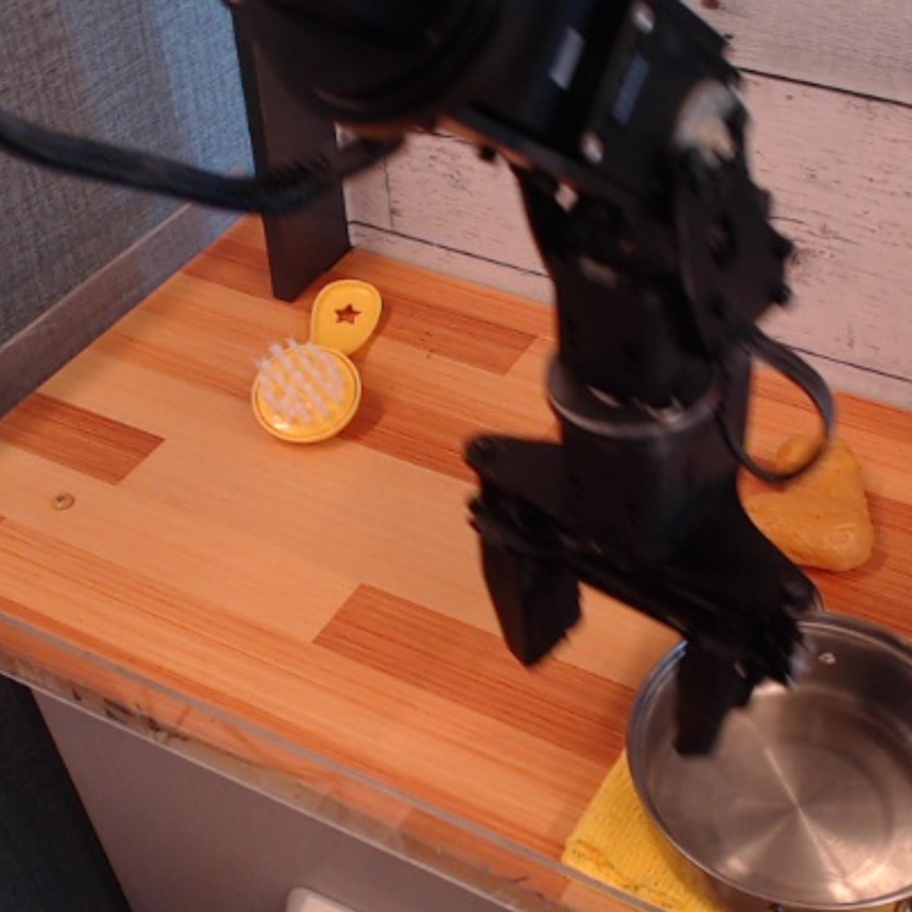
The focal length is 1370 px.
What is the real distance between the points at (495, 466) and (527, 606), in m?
0.043
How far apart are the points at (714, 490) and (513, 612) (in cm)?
7.0
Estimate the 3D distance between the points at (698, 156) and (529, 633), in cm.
16.9
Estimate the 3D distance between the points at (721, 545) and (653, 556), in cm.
1.7
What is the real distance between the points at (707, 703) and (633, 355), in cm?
10.1
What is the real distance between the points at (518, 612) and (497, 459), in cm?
4.5
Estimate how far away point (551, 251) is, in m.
0.292
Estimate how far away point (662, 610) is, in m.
0.355
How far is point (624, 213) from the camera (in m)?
0.300
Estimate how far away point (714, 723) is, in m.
0.356
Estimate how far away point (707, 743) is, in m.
0.365
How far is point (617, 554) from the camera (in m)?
0.338
